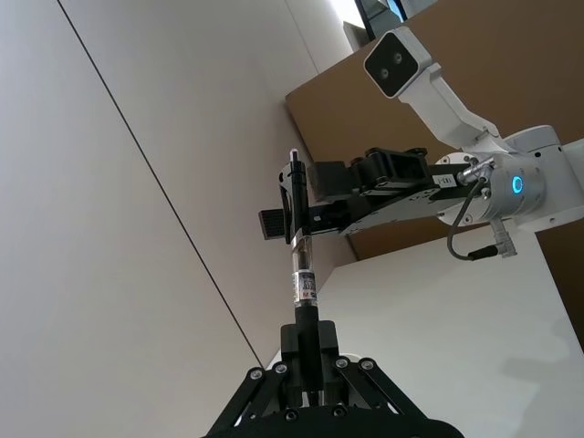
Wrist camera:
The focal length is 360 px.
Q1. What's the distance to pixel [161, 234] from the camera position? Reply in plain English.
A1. Maybe 59.4 cm.

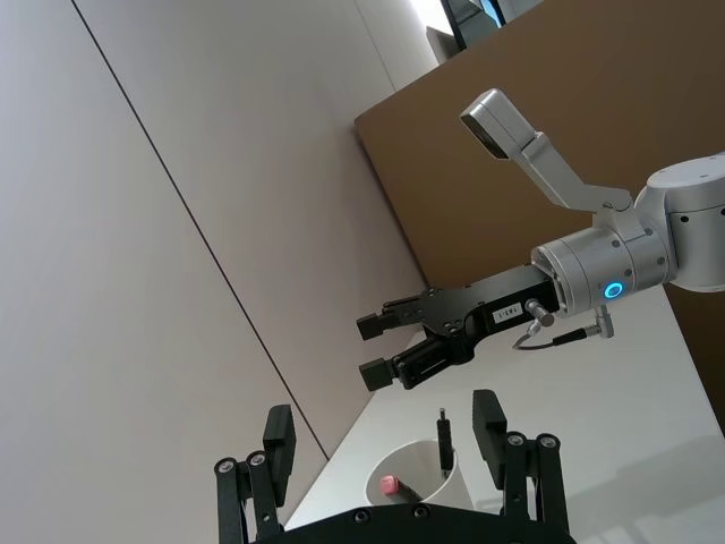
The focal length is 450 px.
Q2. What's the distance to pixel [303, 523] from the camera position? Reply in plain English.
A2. Maybe 56.4 cm.

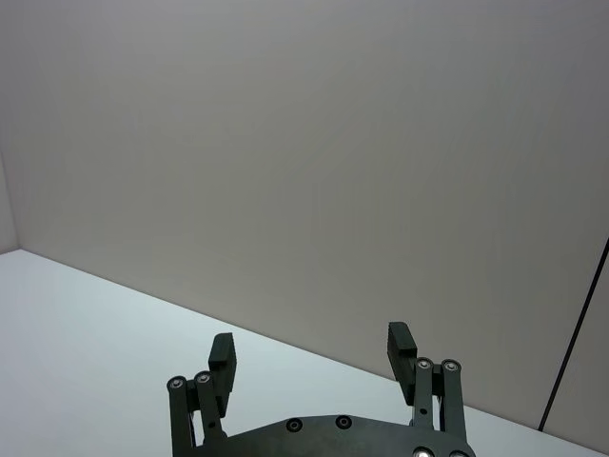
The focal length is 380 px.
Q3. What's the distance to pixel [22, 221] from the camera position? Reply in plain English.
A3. Maybe 76.9 cm.

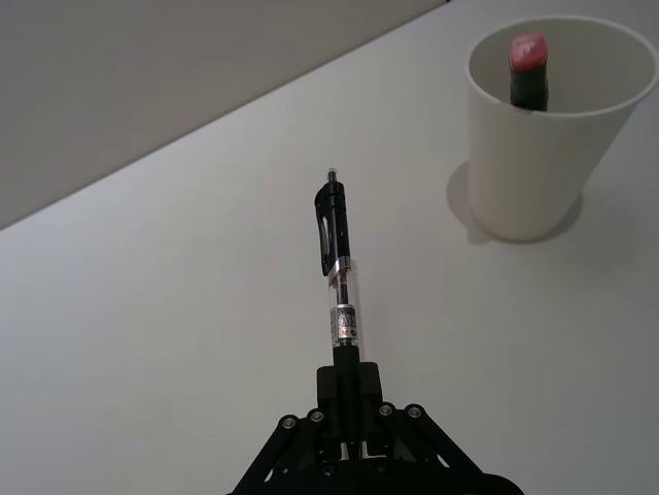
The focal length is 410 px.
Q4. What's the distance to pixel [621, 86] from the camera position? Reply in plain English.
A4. Maybe 21.0 cm.

